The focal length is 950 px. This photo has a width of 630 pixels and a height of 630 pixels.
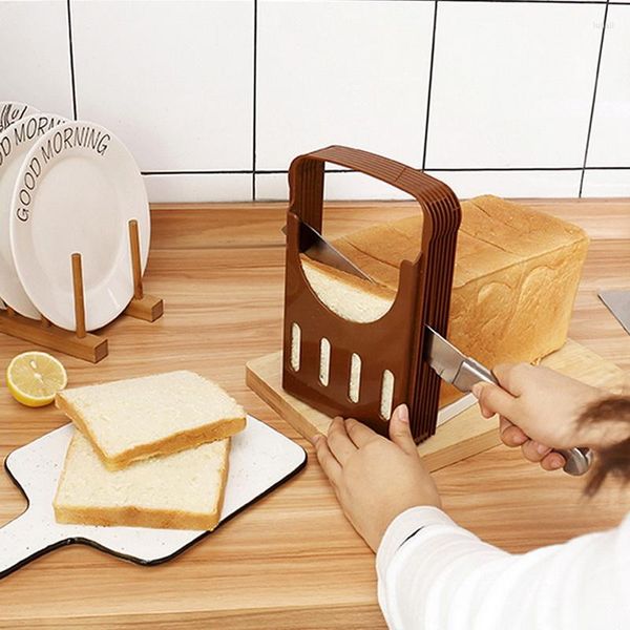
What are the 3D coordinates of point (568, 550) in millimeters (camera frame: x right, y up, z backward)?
(165, -153, -613)

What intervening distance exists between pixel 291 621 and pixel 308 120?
801mm

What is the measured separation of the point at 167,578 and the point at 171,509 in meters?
0.06

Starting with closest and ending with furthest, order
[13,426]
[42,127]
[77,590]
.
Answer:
1. [77,590]
2. [13,426]
3. [42,127]

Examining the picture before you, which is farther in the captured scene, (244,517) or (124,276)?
(124,276)

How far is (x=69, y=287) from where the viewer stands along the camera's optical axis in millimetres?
1115

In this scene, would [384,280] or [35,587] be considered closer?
[35,587]

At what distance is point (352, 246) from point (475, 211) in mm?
168

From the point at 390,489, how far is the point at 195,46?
734 mm

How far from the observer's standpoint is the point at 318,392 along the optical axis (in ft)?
3.18

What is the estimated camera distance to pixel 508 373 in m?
0.83

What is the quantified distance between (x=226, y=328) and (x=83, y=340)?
0.58 ft

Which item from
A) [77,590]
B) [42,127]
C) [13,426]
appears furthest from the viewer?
[42,127]

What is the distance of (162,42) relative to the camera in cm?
129

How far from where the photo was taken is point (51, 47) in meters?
1.27

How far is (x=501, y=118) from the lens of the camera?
141cm

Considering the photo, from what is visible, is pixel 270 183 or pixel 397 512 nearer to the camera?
pixel 397 512

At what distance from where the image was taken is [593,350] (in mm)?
1146

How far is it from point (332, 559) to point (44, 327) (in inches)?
19.2

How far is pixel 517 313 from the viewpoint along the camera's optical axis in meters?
1.03

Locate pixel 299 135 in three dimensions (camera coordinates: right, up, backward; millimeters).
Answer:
(-22, 260, -1371)

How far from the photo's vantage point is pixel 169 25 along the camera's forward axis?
1282 millimetres

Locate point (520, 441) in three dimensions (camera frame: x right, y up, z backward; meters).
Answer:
(0.19, -0.11, -0.86)
